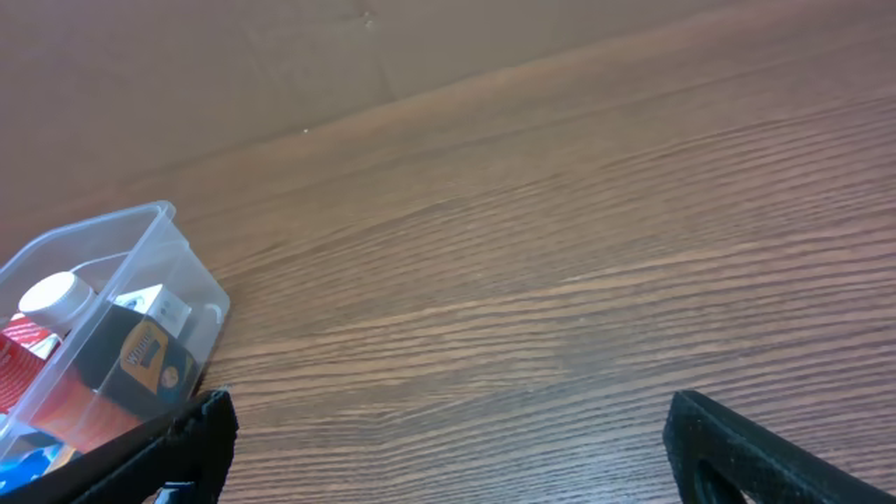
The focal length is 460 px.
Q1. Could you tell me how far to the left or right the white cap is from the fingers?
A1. For the fingers to line up with the white cap, the hand should shift 21.6 cm left.

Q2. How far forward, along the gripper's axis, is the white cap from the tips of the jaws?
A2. The fingertips would draw even with the white cap after a forward move of 14.1 cm.

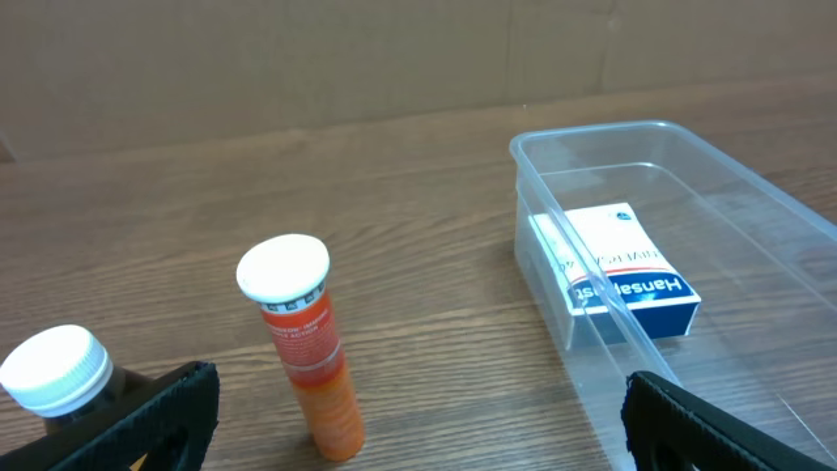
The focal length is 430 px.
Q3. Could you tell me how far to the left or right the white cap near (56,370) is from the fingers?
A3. For the fingers to line up with the white cap near (56,370), the hand should shift 13.5 cm left.

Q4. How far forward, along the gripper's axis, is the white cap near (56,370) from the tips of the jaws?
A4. The fingertips would draw even with the white cap near (56,370) after a forward move of 4.8 cm.

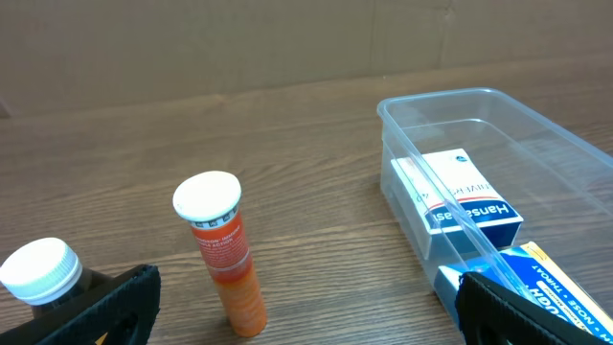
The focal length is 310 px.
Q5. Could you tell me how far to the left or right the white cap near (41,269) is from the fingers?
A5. For the fingers to line up with the white cap near (41,269), the hand should shift 13.5 cm left.

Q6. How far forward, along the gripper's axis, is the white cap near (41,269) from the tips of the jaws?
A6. The fingertips would draw even with the white cap near (41,269) after a forward move of 4.8 cm.

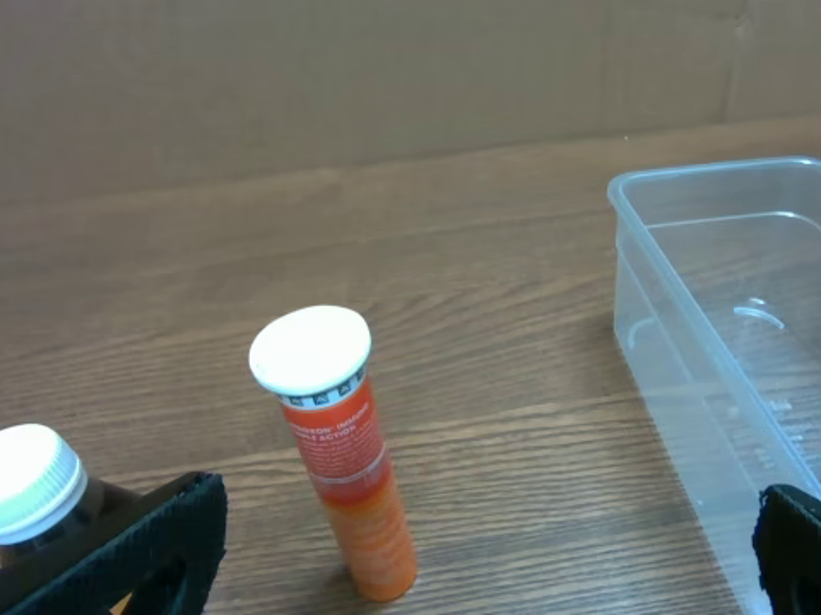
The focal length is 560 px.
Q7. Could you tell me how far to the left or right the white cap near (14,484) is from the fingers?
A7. For the fingers to line up with the white cap near (14,484), the hand should shift 13.5 cm left.

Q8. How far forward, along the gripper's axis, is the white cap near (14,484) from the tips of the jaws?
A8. The fingertips would draw even with the white cap near (14,484) after a forward move of 4.8 cm.

